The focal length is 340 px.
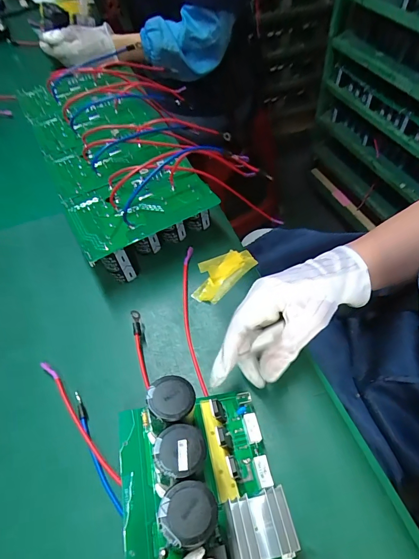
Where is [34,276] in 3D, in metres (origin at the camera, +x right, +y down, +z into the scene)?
(-0.201, -0.001, 0.411)

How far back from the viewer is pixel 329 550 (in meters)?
0.227

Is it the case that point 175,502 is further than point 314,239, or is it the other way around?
point 314,239

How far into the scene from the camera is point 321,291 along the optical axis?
285 mm

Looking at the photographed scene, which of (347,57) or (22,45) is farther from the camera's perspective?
(347,57)

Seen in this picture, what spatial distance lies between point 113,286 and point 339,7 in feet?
3.895

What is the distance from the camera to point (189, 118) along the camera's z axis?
2.757ft

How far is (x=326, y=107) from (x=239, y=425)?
1236mm

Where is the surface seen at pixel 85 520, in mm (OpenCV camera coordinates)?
(-100, 196, 269)

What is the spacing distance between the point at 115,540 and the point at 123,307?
21.8 cm

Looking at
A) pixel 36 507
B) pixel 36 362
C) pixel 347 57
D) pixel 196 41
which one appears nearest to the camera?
pixel 36 507

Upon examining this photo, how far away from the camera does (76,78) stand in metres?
0.603

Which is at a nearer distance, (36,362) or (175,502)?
(175,502)

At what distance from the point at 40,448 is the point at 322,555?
0.251m

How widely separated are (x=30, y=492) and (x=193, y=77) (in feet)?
2.618

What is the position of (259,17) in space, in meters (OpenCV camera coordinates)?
(0.174, -0.875, 1.211)

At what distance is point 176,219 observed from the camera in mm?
383

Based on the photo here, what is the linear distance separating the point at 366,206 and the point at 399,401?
90.7 cm

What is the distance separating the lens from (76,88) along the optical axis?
599 millimetres

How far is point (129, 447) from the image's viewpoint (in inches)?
10.27

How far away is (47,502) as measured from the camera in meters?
0.278

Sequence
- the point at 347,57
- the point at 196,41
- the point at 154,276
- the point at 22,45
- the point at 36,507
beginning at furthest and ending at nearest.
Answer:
the point at 347,57 > the point at 22,45 > the point at 196,41 > the point at 154,276 > the point at 36,507

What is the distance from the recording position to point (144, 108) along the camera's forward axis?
1.886 feet
